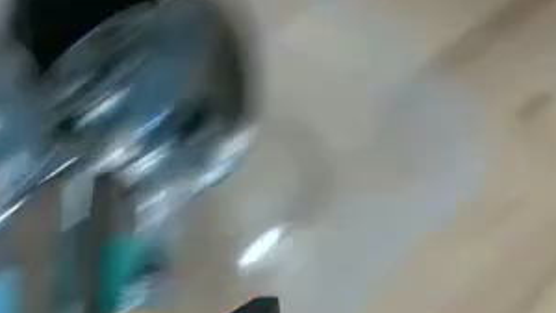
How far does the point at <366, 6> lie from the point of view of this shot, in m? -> 0.250 m
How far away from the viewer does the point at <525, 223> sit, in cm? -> 26.4 cm
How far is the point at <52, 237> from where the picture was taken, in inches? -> 7.6 in
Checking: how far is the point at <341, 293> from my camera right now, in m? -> 0.237 m
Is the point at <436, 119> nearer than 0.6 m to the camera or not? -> Yes
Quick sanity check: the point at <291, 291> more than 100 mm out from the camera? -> Yes
